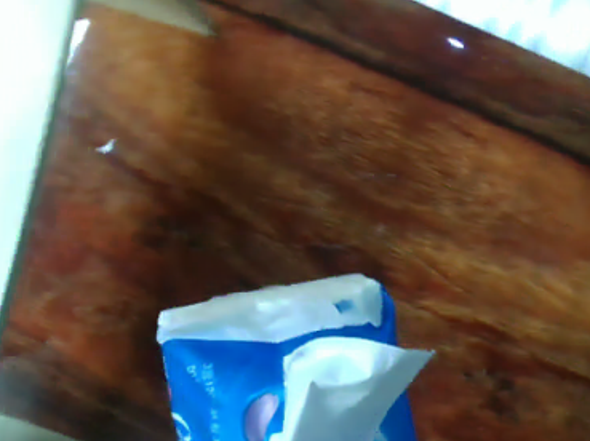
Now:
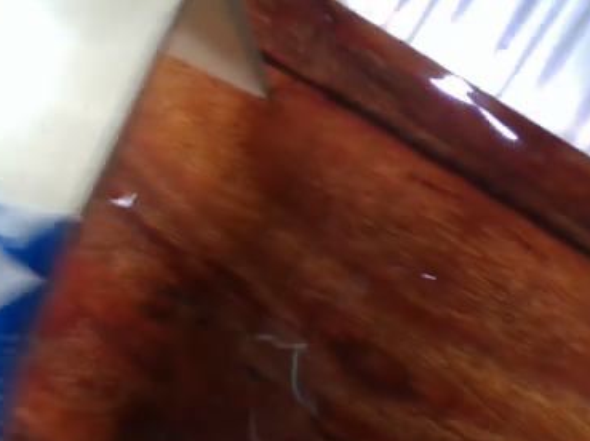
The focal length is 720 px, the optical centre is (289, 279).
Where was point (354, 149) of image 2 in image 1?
[302, 69]
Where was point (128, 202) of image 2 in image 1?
[110, 147]
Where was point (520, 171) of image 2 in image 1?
[450, 66]
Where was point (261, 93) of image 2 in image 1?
[209, 31]
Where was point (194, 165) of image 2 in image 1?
[161, 105]
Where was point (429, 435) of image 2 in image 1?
[403, 315]
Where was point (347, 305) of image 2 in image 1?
[316, 211]
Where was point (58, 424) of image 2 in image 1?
[81, 350]
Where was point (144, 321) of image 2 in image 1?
[141, 251]
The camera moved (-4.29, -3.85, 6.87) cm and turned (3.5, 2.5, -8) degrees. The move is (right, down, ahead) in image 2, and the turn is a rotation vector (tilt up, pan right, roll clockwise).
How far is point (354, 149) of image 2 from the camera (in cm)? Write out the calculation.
Same point in image 1: (302, 69)
Lens distortion: small
Without the rotation = (302, 69) rotated by (-3.5, -2.5, 8) degrees = (296, 118)
Disparity in x = 296 - 354 = -58 px
Pixels from centre = 296 - 289 = 7 px
Depth = (focal length * move right - pixels from centre * move ahead) / disparity = (720 * (-4.29) - 7 * 6.87) / (-58) = (-3088.8 - 48.09) / (-58) = -3136.89 / (-58) = 54.1 cm
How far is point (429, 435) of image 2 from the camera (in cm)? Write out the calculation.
Same point in image 1: (403, 315)
Lens distortion: small
Without the rotation = (403, 315) rotated by (-3.5, -2.5, 8) degrees = (362, 372)
Disparity in x = 362 - 429 = -67 px
Pixels from centre = 362 - 289 = 73 px
Depth = (focal length * move right - pixels from centre * move ahead) / disparity = (720 * (-4.29) - 73 * 6.87) / (-67) = (-3088.8 - 501.51) / (-67) = -3590.31 / (-67) = 53.6 cm
